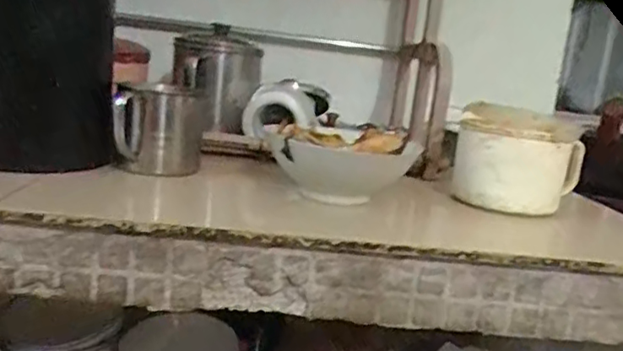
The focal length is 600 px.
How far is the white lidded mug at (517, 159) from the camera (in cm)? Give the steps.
Opposite edges: (455, 149), (580, 172)
Real span ≈ 13.6 cm
Span in the image = √((580 - 455)² + (172 - 149)²) = 127 px
Distance from the camera = focal length · real span / span in the image = 600 · 13.6 / 127 = 64.3 cm
